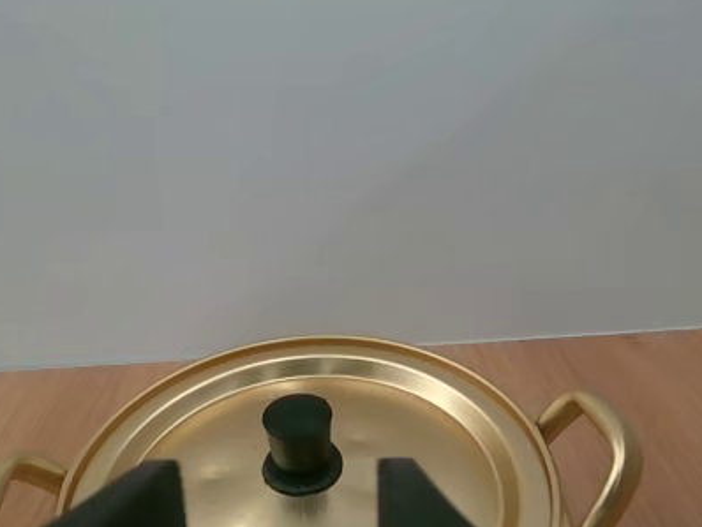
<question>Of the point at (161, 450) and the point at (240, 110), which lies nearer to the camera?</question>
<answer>The point at (161, 450)</answer>
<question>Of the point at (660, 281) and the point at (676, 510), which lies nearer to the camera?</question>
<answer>The point at (676, 510)</answer>
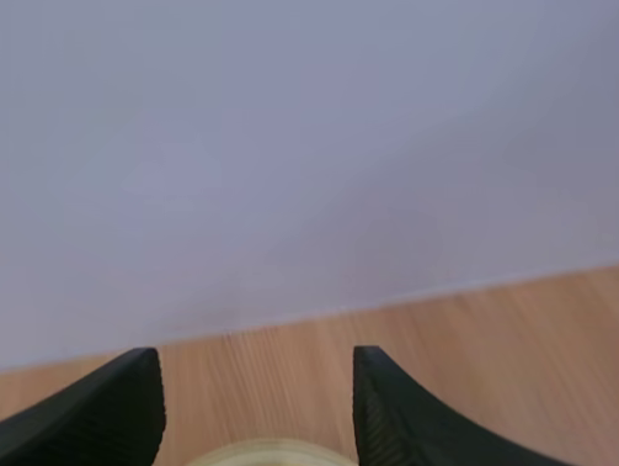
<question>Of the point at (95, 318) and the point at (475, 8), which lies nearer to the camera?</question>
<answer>The point at (475, 8)</answer>
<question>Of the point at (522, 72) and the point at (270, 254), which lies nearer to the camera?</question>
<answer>The point at (522, 72)</answer>
